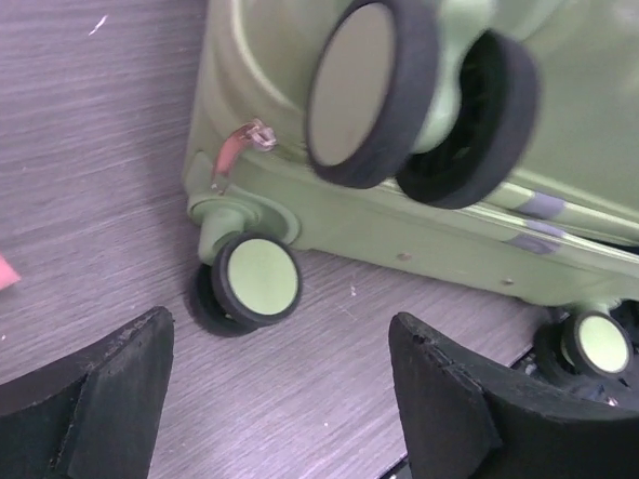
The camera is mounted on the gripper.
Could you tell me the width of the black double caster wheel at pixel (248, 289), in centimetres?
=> 5.0
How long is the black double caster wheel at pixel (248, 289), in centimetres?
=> 7.1
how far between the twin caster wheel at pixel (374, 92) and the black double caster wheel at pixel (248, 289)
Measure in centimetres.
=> 15.9
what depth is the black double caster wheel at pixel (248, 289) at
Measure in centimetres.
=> 25.9
